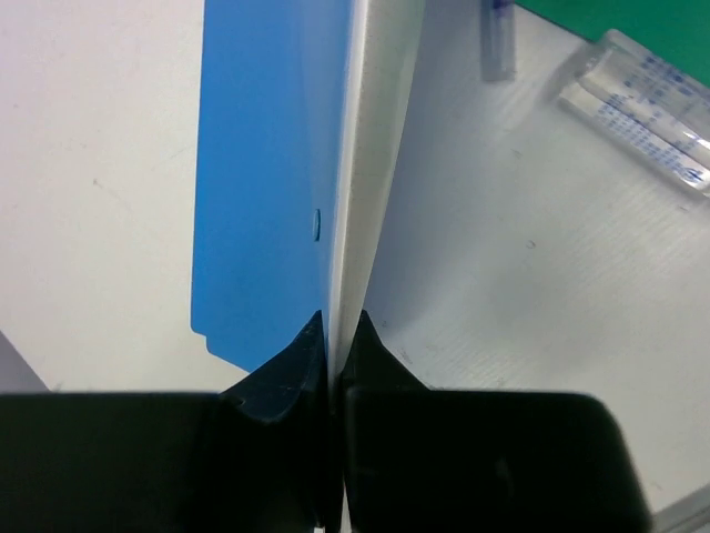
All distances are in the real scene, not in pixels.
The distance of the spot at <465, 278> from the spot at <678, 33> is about 14.2 cm.
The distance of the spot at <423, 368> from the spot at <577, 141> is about 14.4 cm.
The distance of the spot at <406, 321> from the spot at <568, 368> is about 8.9 cm.
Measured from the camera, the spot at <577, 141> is 20.7 cm away.
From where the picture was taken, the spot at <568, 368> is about 22.6 cm away.
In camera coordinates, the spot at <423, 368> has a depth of 25.2 cm.
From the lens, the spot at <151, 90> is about 28.3 cm away.
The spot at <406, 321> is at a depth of 25.0 cm.
